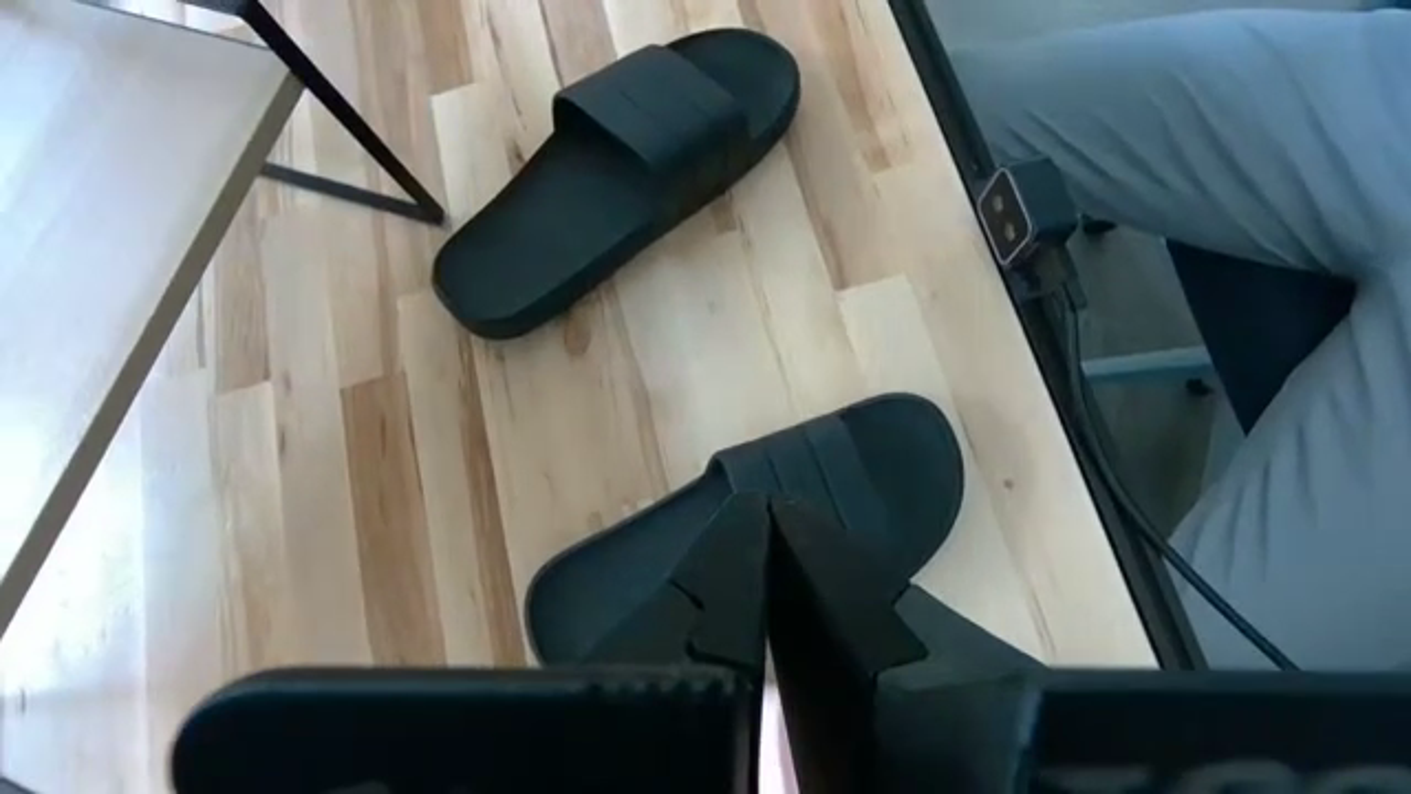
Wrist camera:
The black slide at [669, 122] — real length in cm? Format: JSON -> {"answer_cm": 25.7}
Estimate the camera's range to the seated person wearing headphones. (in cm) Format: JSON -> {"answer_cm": 57.9}
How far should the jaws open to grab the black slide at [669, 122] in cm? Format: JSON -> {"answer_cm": 9.9}
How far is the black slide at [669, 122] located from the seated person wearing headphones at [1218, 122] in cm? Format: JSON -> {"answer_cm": 48.0}
